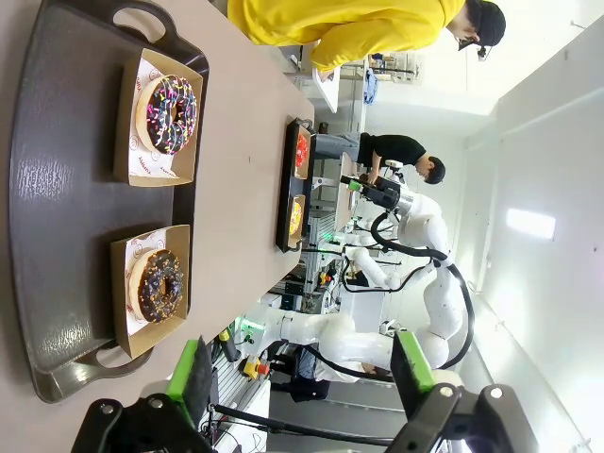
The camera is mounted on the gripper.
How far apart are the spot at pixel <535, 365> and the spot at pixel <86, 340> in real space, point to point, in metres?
3.28 m
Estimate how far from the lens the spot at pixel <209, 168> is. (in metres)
0.55 m
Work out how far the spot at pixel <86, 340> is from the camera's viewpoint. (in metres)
0.31 m
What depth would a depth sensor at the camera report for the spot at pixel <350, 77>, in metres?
4.07 m
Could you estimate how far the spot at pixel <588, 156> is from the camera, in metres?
1.89 m
